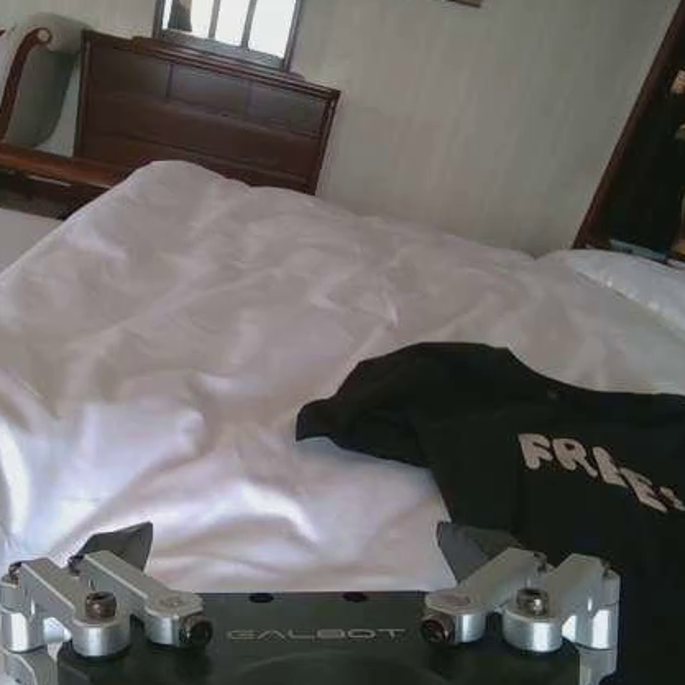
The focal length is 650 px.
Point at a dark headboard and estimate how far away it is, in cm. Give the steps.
Pixel: (156, 101)
Edges: (79, 97), (329, 130)
Size in the image = sqrt((329 - 79)^2 + (130 - 97)^2) = 252 px
Physical size: about 114.7 cm
Distance = focal length * physical size / size in the image = 650 * 114.7 / 252 = 295.9 cm
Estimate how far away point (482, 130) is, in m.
3.412
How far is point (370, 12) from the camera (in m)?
3.169
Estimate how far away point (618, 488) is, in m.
0.582
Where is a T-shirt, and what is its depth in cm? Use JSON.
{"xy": [631, 478], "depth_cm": 60.3}
